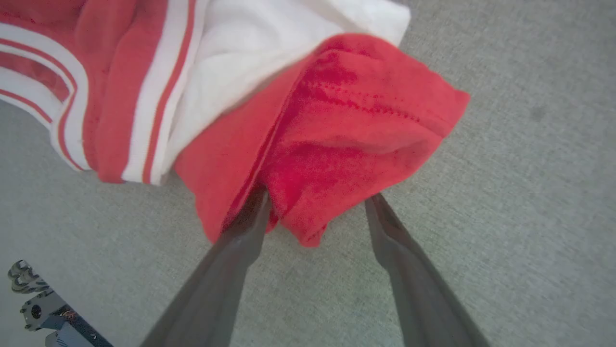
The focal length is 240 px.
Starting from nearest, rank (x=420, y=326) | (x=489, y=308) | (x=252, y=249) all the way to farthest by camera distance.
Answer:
(x=420, y=326) < (x=252, y=249) < (x=489, y=308)

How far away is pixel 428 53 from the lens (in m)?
0.120

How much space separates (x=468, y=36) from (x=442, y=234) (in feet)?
0.331

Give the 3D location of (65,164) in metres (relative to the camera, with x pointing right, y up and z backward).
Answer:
(-0.153, 0.005, -0.143)

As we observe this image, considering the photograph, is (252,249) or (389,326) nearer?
(252,249)

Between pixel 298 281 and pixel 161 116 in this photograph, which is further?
pixel 298 281

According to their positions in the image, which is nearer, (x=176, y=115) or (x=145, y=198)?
(x=176, y=115)

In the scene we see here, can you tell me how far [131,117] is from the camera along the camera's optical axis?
97 mm

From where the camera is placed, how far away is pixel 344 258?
11.6cm

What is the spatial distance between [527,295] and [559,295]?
0.049 ft

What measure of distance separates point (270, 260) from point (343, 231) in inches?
1.58

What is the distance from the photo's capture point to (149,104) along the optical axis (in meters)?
0.097

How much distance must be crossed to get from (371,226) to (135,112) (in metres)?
0.107

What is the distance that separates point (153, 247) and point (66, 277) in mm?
68

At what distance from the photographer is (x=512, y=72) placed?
0.378 ft

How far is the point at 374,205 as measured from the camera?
0.092 meters

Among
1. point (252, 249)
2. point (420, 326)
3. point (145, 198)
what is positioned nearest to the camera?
point (420, 326)

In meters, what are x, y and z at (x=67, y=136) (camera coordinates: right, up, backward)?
(-0.133, 0.020, -0.124)

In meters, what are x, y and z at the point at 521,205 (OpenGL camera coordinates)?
(0.099, -0.015, -0.108)

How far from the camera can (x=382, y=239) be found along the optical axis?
8.3cm

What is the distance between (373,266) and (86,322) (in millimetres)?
174

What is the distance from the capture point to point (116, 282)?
5.26 inches

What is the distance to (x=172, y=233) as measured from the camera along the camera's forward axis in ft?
0.423
